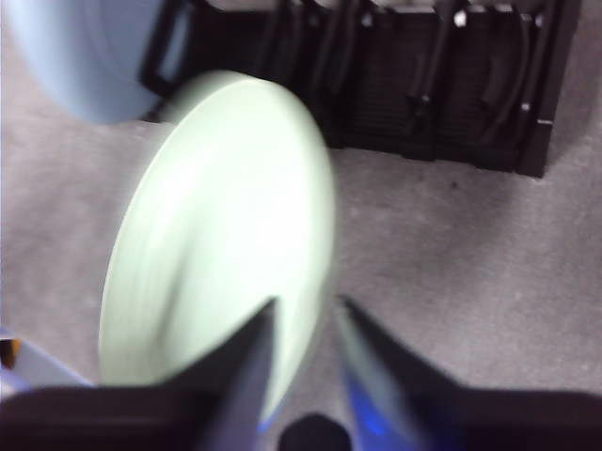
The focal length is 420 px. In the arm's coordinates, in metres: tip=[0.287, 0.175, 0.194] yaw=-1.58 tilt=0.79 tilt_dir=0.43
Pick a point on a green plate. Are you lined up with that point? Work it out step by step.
Green plate: pixel (251, 215)
Where the gripper would land if lowered straight down: (321, 310)
Offset right in the picture ≈ -0.049 m
Offset up in the picture ≈ 0.053 m
Picture right, in the arm's axes = (cos(yaw), sin(yaw)) = (cos(-1.58), sin(-1.58)) = (-0.009, -1.000)
Picture up, in the arm's axes = (-sin(yaw), cos(yaw)) = (1.000, -0.009)
Move = offset right × picture right + offset up × picture up = -0.049 × (-0.009, -1.000) + 0.053 × (1.000, -0.009) = (0.053, 0.049) m
Goal = tip + move = (0.287, 0.175) + (0.053, 0.049) = (0.340, 0.224) m
Distance to move = √(0.053² + 0.049²) = 0.072 m
Lined up (within 0.02 m)? 0.072 ≥ 0.02, so no
